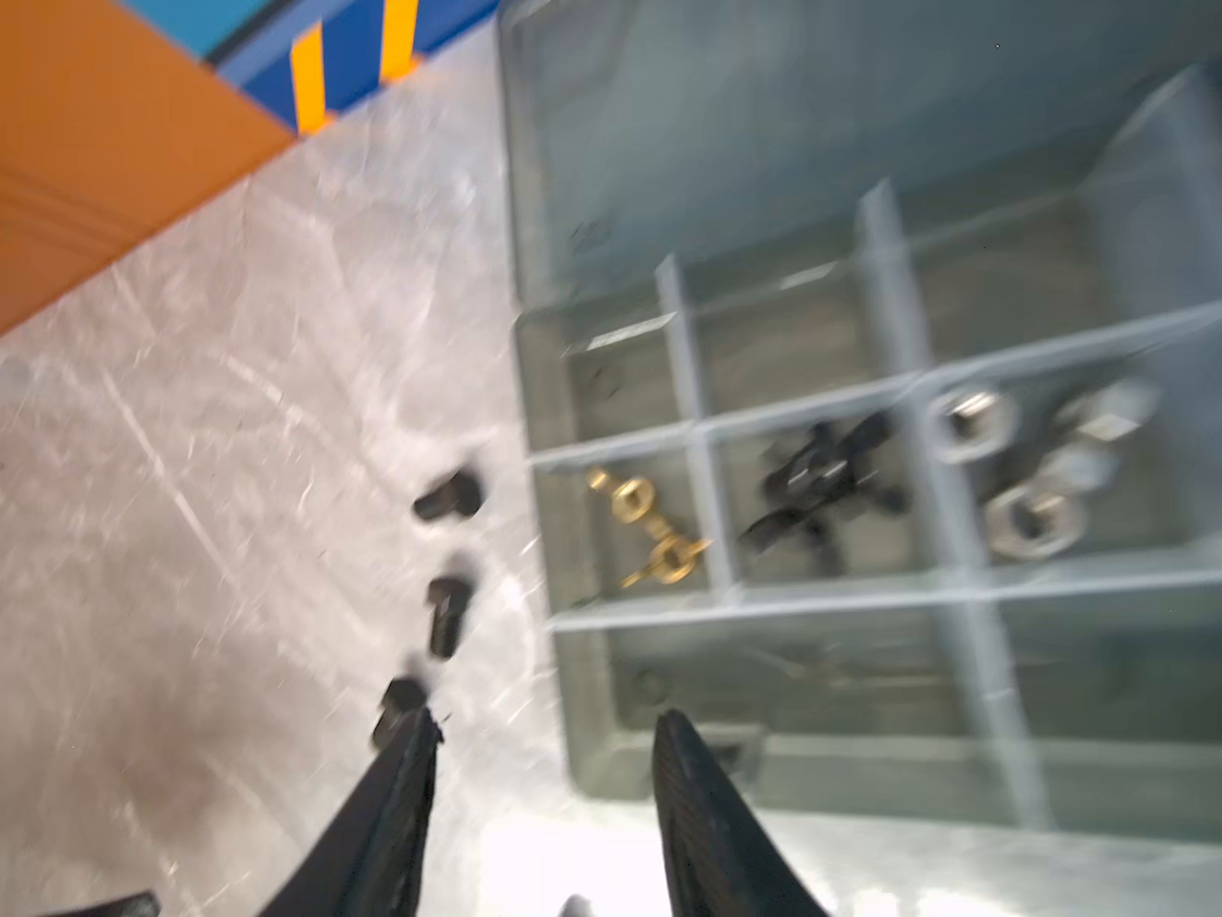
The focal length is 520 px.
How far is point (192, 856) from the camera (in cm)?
38.6
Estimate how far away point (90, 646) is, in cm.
47.4
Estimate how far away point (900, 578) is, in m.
0.205
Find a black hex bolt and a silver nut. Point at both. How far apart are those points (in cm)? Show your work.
Black hex bolt: at (409, 692), depth: about 29.7 cm
Silver nut: at (974, 415), depth: about 18.1 cm
Difference across the image: about 27.0 cm
Depth difference = 29.7 - 18.1 = 11.6 cm
Distance = sqrt(difference across the image^2 + depth difference^2) = sqrt(27.0^2 + 11.6^2) = 29.4 cm
